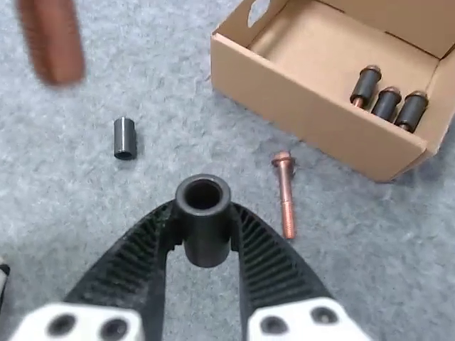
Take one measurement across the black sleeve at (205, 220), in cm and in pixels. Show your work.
Physical size: about 1.9 cm
Edge pixels: (180, 222), (230, 219)
Size in pixels = sqrt((230 - 180)^2 + (222 - 219)^2) = 50 px
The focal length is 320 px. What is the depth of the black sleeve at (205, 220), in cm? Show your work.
Depth = focal length * physical size / size in pixels = 320 * 1.9 / 50 = 12.2 cm
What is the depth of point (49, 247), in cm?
24.9
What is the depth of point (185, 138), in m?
0.292
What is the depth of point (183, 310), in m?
0.233
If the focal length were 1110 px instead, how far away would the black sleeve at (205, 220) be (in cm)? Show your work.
Depth = focal length * physical size / size in pixels = 1110 * 1.9 / 50 = 42.2 cm
